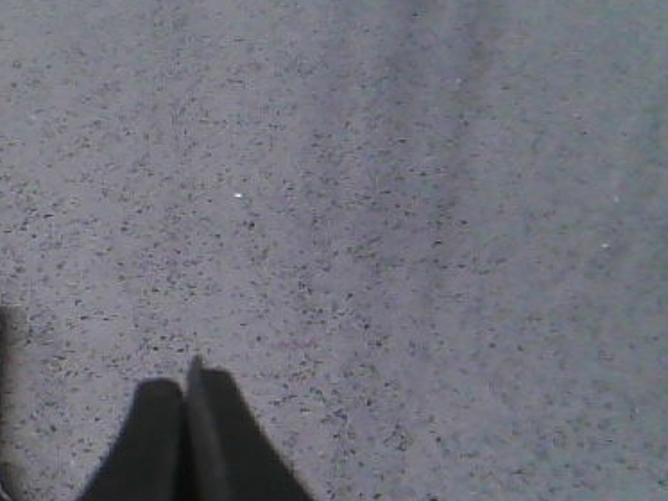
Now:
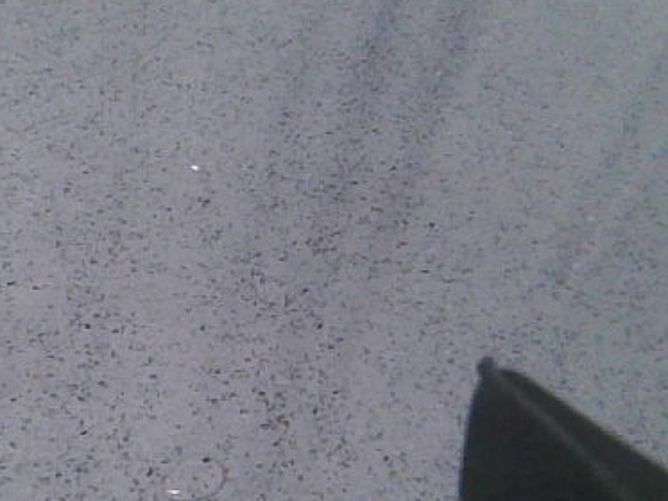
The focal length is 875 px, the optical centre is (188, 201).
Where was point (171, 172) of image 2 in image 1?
[216, 202]
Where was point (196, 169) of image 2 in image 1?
[239, 196]
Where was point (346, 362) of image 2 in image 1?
[394, 356]
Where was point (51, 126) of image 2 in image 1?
[104, 173]
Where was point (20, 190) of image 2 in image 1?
[83, 234]
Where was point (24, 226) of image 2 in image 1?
[89, 265]
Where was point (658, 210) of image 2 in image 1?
out of view
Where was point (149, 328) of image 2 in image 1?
[211, 344]
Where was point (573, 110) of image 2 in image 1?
[592, 98]
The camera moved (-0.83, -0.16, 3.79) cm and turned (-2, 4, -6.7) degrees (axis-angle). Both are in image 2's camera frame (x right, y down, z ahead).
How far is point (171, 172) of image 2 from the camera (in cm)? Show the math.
Same point in image 1: (216, 202)
Lens distortion: small
Corrected for the turn = (216, 202) rotated by (2, -4, 6.7) degrees = (156, 171)
Parallax in x = 156 - 171 = -15 px
Pixels from centre = 156 - 188 = -32 px
Depth = (focal length × move right - pixels from centre × move ahead) / parallax = (875 × (-0.83) - (-32) × 3.79) / (-15) = (-726.25 - (-121.28)) / (-15) = -604.97 / (-15) = 40.3 cm
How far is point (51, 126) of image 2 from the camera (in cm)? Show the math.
Same point in image 1: (104, 173)
Lens distortion: small
Corrected for the turn = (104, 173) rotated by (2, -4, 6.7) degrees = (47, 129)
Parallax in x = 47 - 51 = -4 px, too small to triangulate
Depth ≈ 42.8 cm
